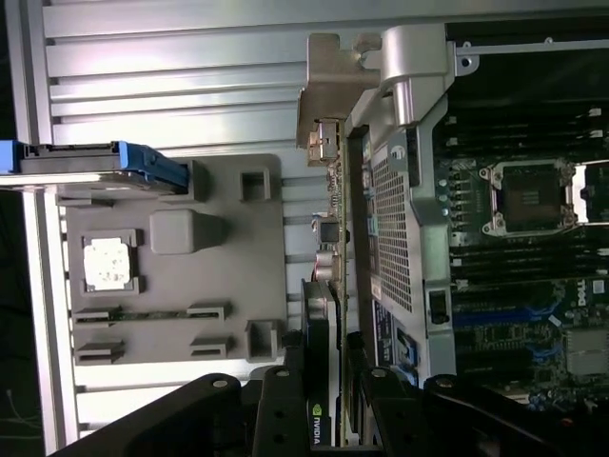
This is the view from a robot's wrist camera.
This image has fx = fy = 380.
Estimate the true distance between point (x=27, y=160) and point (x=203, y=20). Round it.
24 cm
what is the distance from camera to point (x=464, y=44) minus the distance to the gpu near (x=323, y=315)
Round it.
8 cm
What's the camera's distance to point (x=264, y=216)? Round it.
38 cm
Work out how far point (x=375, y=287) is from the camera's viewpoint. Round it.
36 cm
